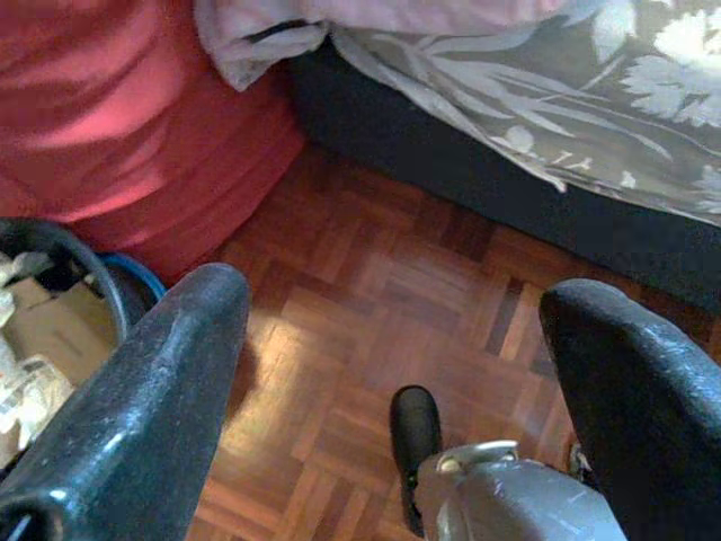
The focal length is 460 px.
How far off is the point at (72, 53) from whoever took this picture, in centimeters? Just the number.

32.4

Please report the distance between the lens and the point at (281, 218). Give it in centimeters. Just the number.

71.3

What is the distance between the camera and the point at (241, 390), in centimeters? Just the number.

65.6

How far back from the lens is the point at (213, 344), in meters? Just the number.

0.076

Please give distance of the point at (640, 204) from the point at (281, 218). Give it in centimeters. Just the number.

48.7

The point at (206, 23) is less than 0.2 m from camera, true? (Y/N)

N

